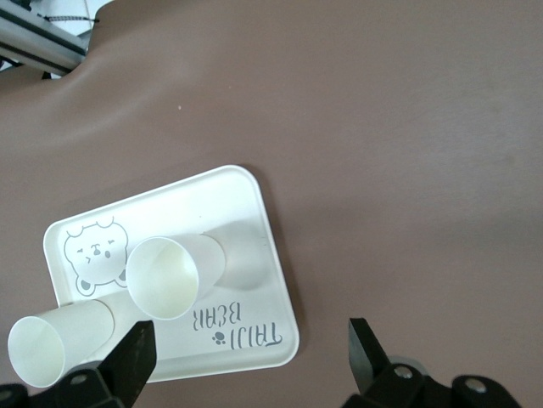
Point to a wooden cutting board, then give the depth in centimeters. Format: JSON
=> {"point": null, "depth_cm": null}
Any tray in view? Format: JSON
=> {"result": true}
